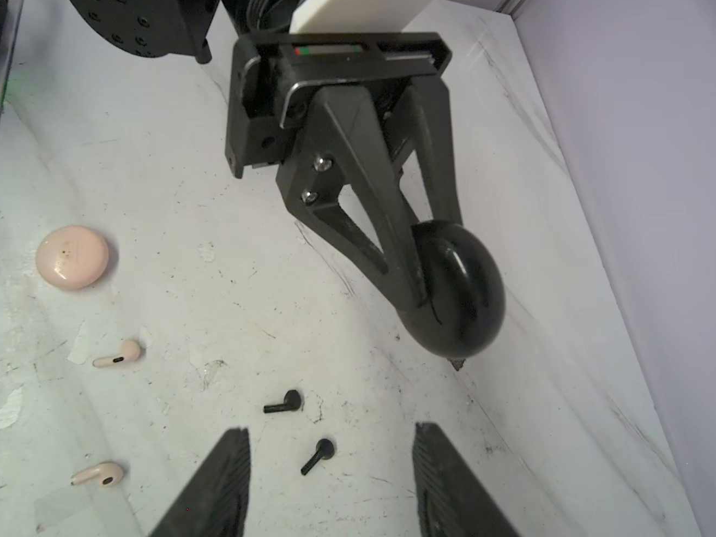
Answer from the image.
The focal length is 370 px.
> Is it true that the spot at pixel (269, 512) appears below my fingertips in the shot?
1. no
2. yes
2
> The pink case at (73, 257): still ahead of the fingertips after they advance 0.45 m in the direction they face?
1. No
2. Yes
1
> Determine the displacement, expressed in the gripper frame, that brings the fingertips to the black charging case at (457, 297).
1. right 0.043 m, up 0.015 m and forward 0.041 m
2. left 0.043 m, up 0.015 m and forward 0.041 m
1
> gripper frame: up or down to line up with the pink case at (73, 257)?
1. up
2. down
2
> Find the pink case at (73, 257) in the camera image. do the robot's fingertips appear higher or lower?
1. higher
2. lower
2
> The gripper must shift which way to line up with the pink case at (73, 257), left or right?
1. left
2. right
1
